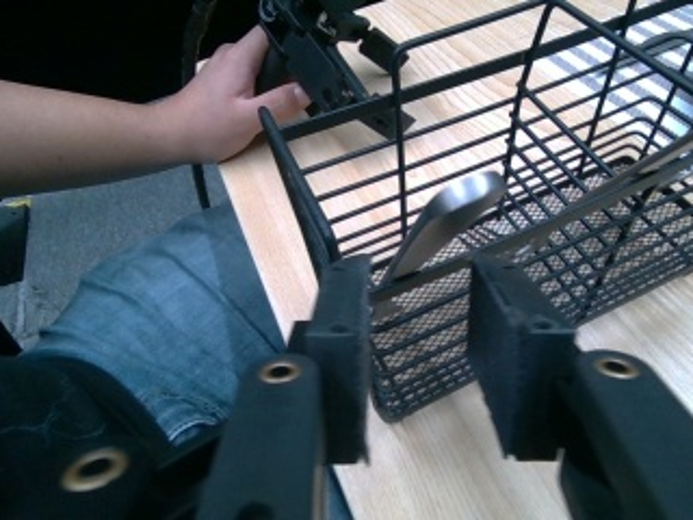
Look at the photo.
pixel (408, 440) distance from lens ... 0.224 metres
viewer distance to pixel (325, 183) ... 0.346 metres
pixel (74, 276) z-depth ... 1.235 metres
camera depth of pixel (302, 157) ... 0.368 metres
